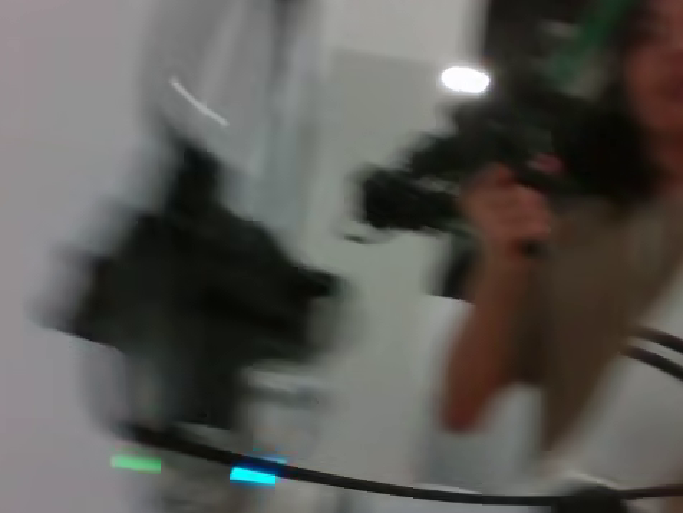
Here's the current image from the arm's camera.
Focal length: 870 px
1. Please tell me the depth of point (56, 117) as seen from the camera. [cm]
87.0 cm
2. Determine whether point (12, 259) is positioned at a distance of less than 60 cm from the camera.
No
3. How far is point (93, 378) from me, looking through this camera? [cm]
78.9 cm
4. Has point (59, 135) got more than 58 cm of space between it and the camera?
Yes
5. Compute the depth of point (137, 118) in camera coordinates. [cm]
87.7 cm
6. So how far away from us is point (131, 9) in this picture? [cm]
91.9 cm
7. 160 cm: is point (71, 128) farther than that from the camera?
No
